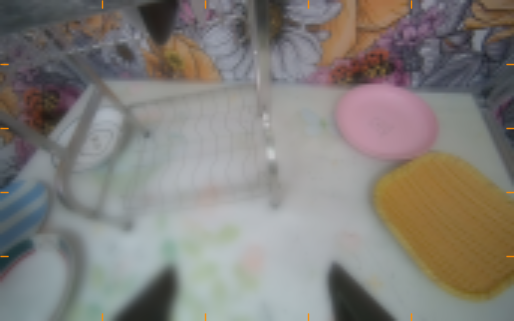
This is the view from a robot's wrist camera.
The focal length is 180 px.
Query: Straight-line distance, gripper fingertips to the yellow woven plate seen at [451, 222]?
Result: about 39.2 centimeters
